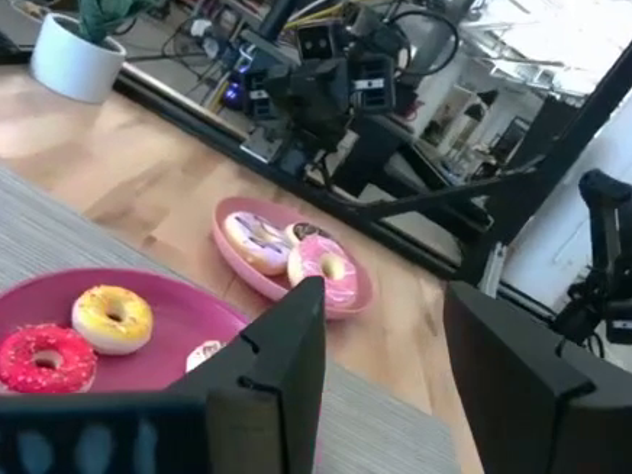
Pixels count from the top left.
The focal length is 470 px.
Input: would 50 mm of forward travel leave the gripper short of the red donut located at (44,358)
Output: Yes
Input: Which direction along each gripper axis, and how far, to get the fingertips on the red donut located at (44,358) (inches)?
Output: Go 6.2 in left, 3.3 in down and 3.6 in forward.
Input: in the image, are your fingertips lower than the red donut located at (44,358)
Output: No.
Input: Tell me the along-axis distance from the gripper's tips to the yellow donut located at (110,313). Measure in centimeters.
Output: Around 13.3 cm forward.
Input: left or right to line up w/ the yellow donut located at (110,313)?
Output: I'm going with left.
